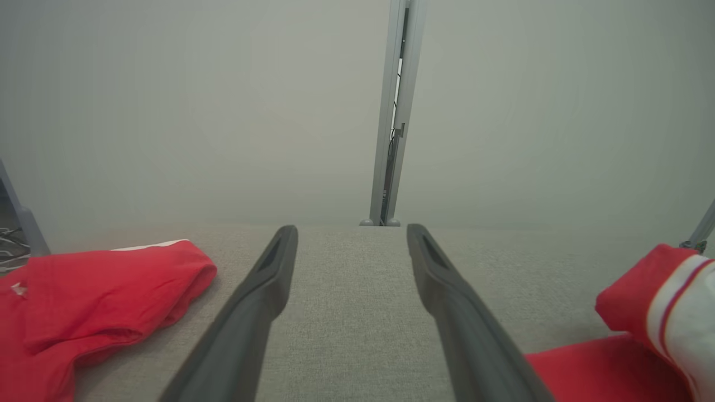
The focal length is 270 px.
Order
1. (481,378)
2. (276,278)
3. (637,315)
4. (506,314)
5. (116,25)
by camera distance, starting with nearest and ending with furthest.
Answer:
(481,378) < (276,278) < (637,315) < (506,314) < (116,25)

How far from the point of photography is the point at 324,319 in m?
0.261

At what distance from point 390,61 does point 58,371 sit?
0.666 meters

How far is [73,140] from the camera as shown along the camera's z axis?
62.8 cm

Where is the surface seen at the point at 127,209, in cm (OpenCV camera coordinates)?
(-60.7, -1.1, 71.2)

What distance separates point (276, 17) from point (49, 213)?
80.0 cm

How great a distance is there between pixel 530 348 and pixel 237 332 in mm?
272

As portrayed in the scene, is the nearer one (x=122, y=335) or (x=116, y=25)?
(x=122, y=335)

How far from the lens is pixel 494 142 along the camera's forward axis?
68.2cm

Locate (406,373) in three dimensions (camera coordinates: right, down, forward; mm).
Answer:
(39, 127, 215)

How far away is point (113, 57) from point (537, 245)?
0.902m

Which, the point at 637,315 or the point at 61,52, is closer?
the point at 637,315

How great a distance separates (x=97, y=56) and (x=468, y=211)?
951 mm

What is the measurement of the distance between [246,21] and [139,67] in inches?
10.03

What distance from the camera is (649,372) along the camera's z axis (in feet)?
0.674

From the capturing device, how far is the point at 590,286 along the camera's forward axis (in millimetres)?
330

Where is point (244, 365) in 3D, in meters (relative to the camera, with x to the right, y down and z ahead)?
(-0.025, 0.034, 0.060)

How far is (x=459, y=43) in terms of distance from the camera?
0.585m

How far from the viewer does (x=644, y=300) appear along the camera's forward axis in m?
0.187

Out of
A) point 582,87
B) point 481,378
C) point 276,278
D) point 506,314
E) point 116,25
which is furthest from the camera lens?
point 582,87

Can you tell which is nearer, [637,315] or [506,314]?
[637,315]

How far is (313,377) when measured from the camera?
0.684 feet

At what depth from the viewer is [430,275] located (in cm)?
8.0
